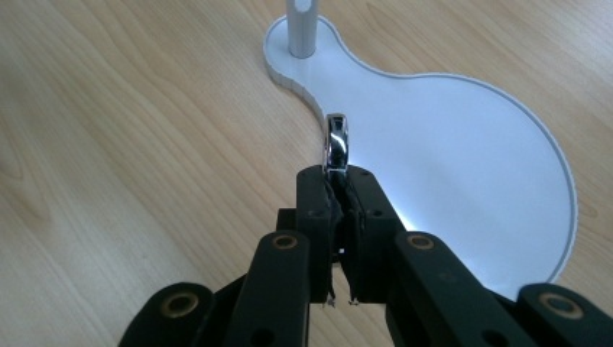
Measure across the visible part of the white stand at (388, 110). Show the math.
True size ~ 25.8 cm
Edge pixels: (272, 25), (571, 245)
Size in pixels = sqrt((571 - 272)**2 + (245 - 25)**2) = 371 px
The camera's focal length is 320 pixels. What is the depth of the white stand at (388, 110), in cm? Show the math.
Depth = focal length * true size / size in pixels = 320 * 25.8 / 371 = 22.3 cm
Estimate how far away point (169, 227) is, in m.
0.217
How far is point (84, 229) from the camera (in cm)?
21.7
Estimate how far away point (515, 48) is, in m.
0.248
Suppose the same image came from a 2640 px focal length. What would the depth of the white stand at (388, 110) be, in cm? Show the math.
Depth = focal length * true size / size in pixels = 2640 * 25.8 / 371 = 183.6 cm
